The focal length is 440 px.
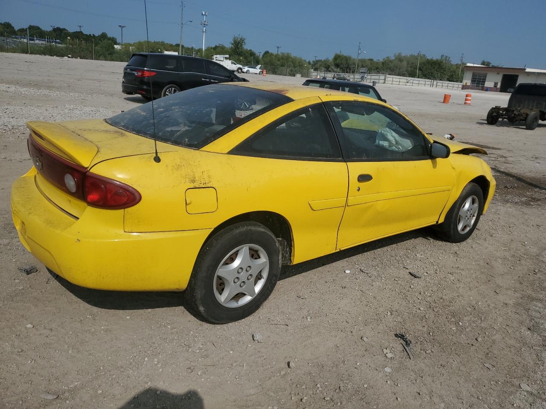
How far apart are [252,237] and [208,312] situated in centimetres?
58

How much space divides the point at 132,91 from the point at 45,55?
4282 centimetres

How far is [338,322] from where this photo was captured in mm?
3270

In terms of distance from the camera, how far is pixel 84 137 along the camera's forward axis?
295cm

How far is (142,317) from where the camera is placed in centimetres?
309

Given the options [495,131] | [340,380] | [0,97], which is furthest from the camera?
[495,131]

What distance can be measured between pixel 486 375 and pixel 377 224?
146cm

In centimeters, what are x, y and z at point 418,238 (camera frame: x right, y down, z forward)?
(167, 40, 507)

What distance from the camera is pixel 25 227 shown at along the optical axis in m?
2.87

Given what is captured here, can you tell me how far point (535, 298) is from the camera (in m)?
3.92

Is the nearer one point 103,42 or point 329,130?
point 329,130

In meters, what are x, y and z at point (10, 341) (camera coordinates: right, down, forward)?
(-1.60, 0.84, 2.69)

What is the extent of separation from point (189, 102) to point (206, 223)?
134 cm

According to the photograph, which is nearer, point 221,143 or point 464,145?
point 221,143

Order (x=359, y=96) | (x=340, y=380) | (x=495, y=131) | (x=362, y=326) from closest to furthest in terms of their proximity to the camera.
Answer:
(x=340, y=380) < (x=362, y=326) < (x=359, y=96) < (x=495, y=131)

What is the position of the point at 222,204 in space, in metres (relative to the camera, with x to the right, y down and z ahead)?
(-0.31, 0.00, 2.74)

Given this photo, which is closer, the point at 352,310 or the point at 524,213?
the point at 352,310

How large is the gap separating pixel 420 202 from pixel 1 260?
12.1ft

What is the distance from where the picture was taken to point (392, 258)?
4465 millimetres

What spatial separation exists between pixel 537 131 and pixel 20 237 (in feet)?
67.1

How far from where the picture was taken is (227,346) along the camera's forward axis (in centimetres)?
287

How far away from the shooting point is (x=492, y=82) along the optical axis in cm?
6969

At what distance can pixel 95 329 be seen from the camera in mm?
2902
